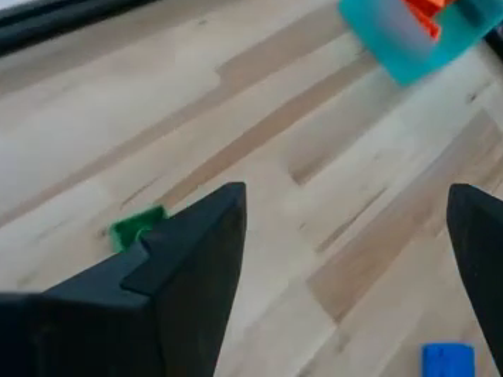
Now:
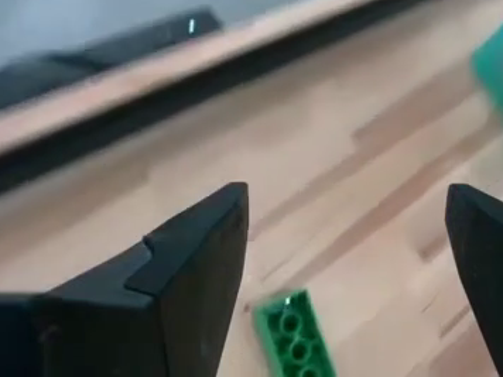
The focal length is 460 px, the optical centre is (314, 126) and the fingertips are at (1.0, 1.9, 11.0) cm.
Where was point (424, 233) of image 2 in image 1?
[296, 159]
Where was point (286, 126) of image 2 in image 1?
[146, 60]
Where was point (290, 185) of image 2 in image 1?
[152, 115]
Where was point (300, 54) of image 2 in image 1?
out of view
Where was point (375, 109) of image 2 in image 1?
[240, 46]
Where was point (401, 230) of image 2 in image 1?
[273, 156]
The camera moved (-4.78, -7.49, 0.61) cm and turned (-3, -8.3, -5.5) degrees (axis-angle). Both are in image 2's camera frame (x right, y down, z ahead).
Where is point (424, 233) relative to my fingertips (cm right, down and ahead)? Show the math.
Same point in image 1: (296, 159)
Lens distortion: small
With the camera's turn undone = (296, 159) rotated by (3, 8.3, 5.5) degrees = (361, 136)
Disparity in y = 136 − 233 = -97 px
Pixels from centre = 136 − 126 = 10 px
Depth = (focal length × move down − pixels from centre × move ahead) ÷ disparity = (460 × (-7.49) − 10 × 0.61) ÷ (-97) = (-3445.4 − 6.1) ÷ (-97) = -3451.5 ÷ (-97) = 35.6 cm
Right of the camera = (x − centre x) × depth ÷ focal length = (424 − 314) × 35.6 ÷ 460 = 8.5 cm
Down from the camera = (y − centre y) × depth ÷ focal length = (233 − 126) × 35.6 ÷ 460 = 8.3 cm
From the fingertips = (right, down, depth) − fingertips = (8.5, 8.3, 35.6) − (1.0, 1.9, 11.0) = (7.5, 6.4, 24.6) cm
If I closed now, would that point be between the fingertips? no
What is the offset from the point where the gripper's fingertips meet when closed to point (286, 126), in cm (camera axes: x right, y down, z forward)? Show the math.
Same point in image 1: (146, 60)
Lens distortion: small
With the camera's turn undone = (146, 60) rotated by (3, 8.3, 5.5) degrees = (225, 26)
Disparity in y = 26 − 126 = -100 px
Pixels from centre = 26 − 126 = -100 px
Depth = (focal length × move down − pixels from centre × move ahead) ÷ disparity = (460 × (-7.49) − (-100) × 0.61) ÷ (-100) = (-3445.4 − (-61)) ÷ (-100) = -3384.4 ÷ (-100) = 33.8 cm
Right of the camera = (x − centre x) × depth ÷ focal length = (286 − 314) × 33.8 ÷ 460 = -2.1 cm
Down from the camera = (y − centre y) × depth ÷ focal length = (126 − 126) × 33.8 ÷ 460 = 0.0 cm
From the fingertips = (right, down, depth) − fingertips = (-2.1, 0.0, 33.8) − (1.0, 1.9, 11.0) = (-3.1, -1.9, 22.8) cm
If I closed now, would that point be between the fingertips? no
